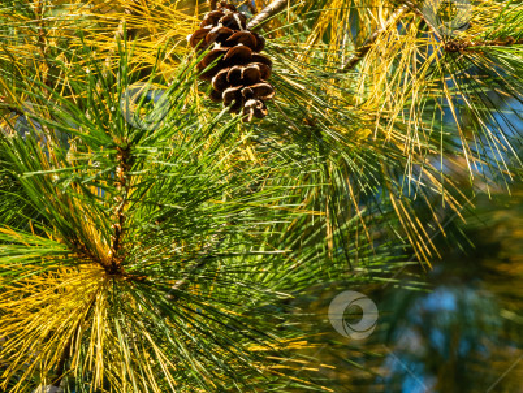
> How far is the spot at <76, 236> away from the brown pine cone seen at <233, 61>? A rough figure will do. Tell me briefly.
Approximately 13cm.
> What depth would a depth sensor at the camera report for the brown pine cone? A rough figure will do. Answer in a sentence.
That's 85cm.
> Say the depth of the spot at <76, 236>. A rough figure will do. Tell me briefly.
Approximately 83cm.
